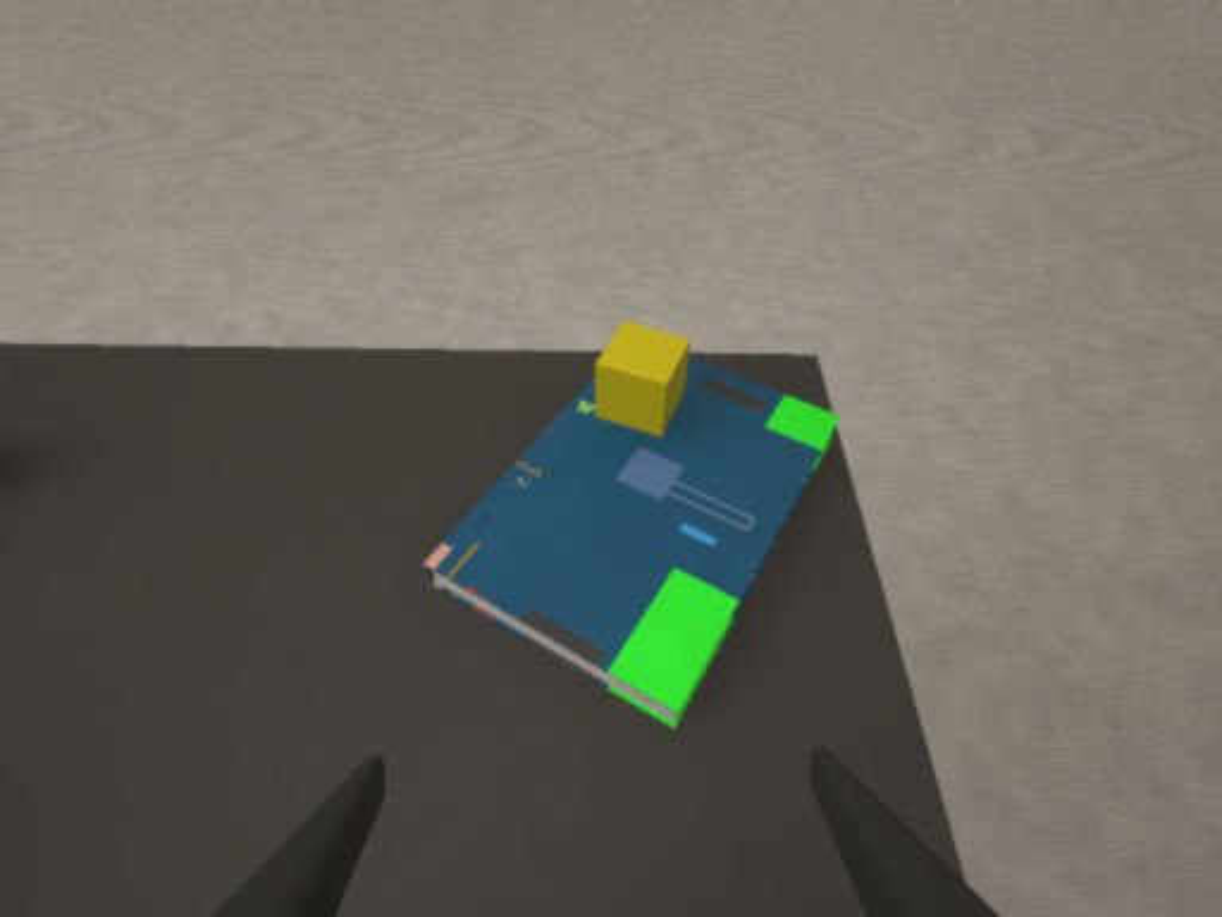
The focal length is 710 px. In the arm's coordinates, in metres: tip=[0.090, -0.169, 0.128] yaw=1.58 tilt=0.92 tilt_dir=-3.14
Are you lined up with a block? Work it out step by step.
Block: pixel (640, 378)
Spot straight below the gripper: (598, 876)
Offset right in the picture ~ 0.023 m
Offset up in the picture ~ 0.201 m
Picture right, in the arm's axes = (cos(yaw), sin(yaw)) = (cos(1.58), sin(1.58)) = (-0.009, 1.000)
Picture up, in the arm's axes = (-sin(yaw), cos(yaw)) = (-1.000, -0.009)
Move = offset right * picture right + offset up * picture up = 0.023 * (-0.009, 1.000) + 0.201 * (-1.000, -0.009) = (-0.201, 0.021) m
Goal = tip + move = (0.090, -0.169) + (-0.201, 0.021) = (-0.111, -0.148) m
Length of the move = sqrt((-0.201)**2 + 0.021**2) = 0.202 m
Lined up (within 0.02 m)? 0.202 >= 0.02, so no
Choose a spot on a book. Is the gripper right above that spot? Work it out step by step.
Book: pixel (638, 533)
Spot straight below the gripper: (598, 876)
Offset right in the picture ~ 0.019 m
Offset up in the picture ~ 0.135 m
Picture right, in the arm's axes = (cos(yaw), sin(yaw)) = (cos(1.58), sin(1.58)) = (-0.009, 1.000)
Picture up, in the arm's axes = (-sin(yaw), cos(yaw)) = (-1.000, -0.009)
Move = offset right * picture right + offset up * picture up = 0.019 * (-0.009, 1.000) + 0.135 * (-1.000, -0.009) = (-0.135, 0.018) m
Goal = tip + move = (0.090, -0.169) + (-0.135, 0.018) = (-0.045, -0.151) m
Length of the move = sqrt((-0.135)**2 + 0.018**2) = 0.136 m
Lined up (within 0.02 m)? 0.136 >= 0.02, so no
